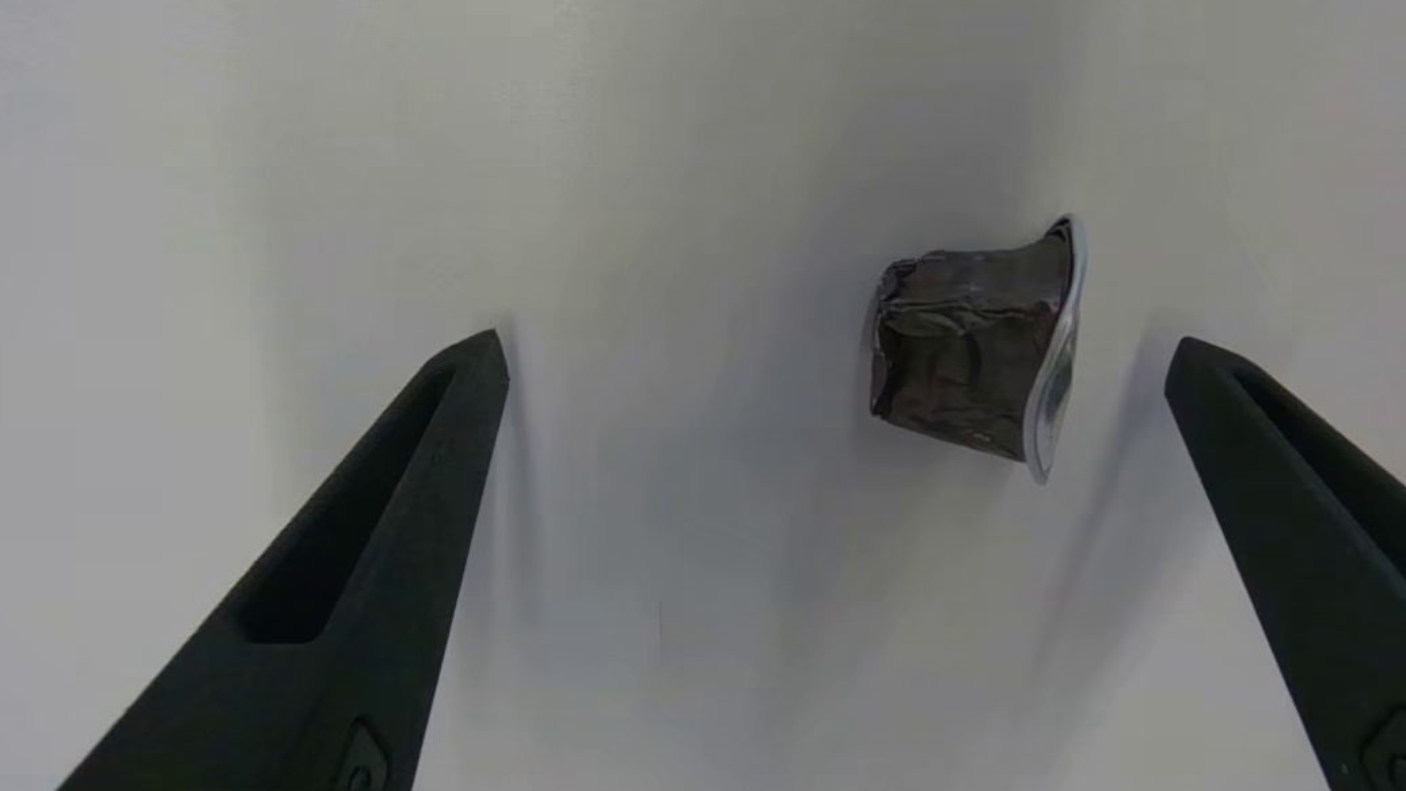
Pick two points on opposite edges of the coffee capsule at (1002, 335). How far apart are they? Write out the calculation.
Real span ≈ 2.7 cm
Opposite edges: (871, 301), (1073, 354)
Span in the image = √((1073 - 871)² + (354 - 301)²) = 209 px
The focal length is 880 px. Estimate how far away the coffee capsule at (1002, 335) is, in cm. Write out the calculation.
Depth = focal length × real span / span in the image = 880 × 2.7 / 209 = 11.4 cm
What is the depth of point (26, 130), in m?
0.113
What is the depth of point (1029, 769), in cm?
19.0
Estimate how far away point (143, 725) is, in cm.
6.5
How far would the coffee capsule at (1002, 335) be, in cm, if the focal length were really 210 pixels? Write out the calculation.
Depth = focal length × real span / span in the image = 210 × 2.7 / 209 = 2.7 cm
